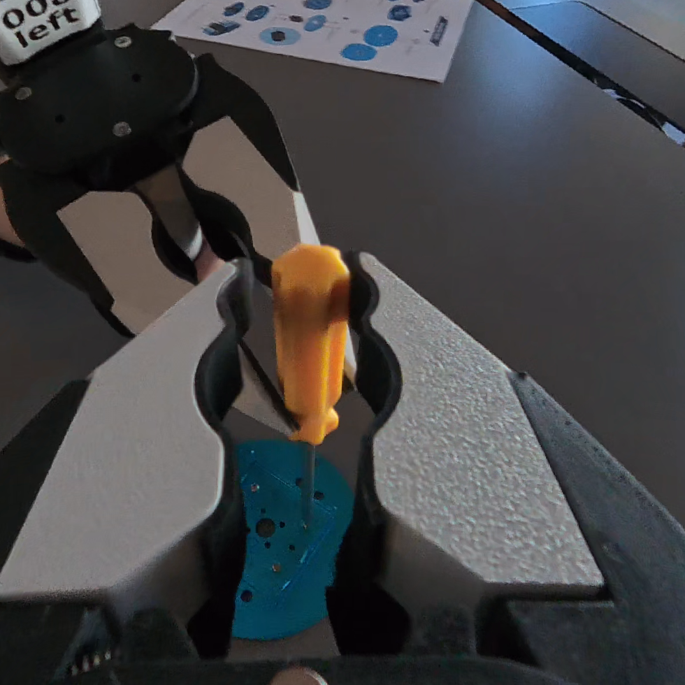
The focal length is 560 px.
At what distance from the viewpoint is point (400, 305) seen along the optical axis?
0.374ft

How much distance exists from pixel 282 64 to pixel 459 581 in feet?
1.69

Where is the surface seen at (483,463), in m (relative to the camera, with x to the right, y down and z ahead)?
(0.019, 0.016, 0.081)

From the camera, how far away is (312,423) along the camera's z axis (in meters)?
0.16

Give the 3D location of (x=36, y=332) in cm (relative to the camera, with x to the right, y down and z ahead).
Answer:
(-16.3, -0.7, 28.8)

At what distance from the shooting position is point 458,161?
41.6cm

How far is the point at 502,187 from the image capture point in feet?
1.31

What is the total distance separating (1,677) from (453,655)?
4.5 cm

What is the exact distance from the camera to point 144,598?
6.5cm

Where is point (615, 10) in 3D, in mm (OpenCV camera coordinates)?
(297, -367, 617)

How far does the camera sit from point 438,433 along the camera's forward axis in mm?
85

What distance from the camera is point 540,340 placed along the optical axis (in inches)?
12.37

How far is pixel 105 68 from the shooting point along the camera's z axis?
190mm

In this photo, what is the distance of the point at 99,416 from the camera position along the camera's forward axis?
8.5cm
